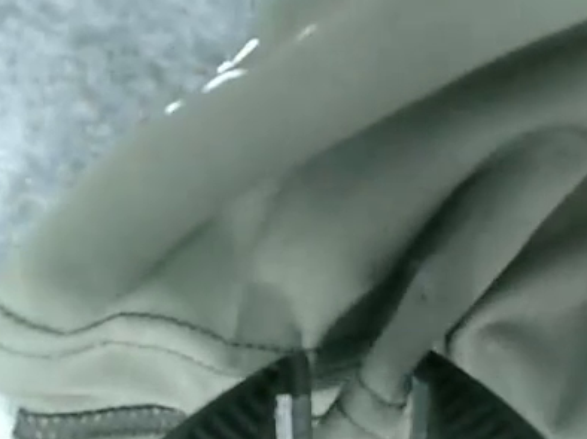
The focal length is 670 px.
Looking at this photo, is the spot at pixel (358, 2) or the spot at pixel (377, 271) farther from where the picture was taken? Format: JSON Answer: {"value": "spot at pixel (377, 271)"}
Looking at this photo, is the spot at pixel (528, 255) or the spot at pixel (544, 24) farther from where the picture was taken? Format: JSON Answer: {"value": "spot at pixel (528, 255)"}
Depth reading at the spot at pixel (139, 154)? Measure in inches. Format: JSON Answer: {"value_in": 4.6}
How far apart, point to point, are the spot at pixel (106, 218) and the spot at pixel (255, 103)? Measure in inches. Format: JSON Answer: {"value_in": 1.3}
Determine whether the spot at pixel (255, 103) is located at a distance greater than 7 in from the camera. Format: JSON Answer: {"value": false}
